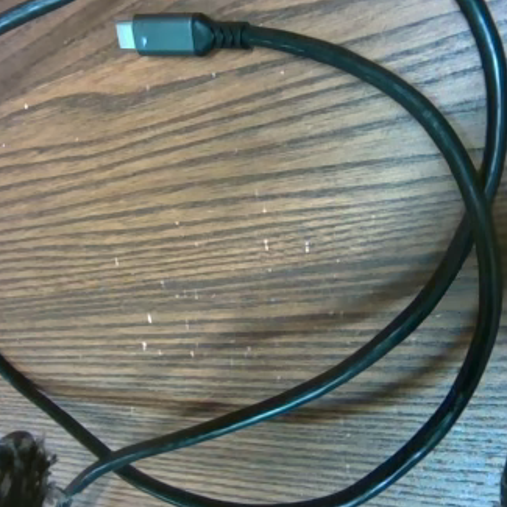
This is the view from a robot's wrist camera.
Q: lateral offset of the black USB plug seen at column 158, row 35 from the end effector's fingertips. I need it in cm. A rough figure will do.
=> left 3 centimeters
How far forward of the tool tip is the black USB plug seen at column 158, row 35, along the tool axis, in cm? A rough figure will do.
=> approx. 8 centimeters
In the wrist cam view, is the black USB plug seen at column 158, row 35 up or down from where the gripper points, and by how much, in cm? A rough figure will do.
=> up 7 centimeters
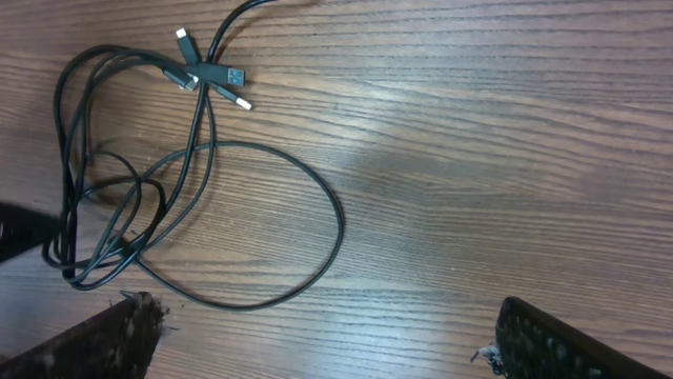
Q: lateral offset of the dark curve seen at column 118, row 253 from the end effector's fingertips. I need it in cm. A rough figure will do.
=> left 21 centimeters
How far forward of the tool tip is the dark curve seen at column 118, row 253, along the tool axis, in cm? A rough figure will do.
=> approx. 20 centimeters
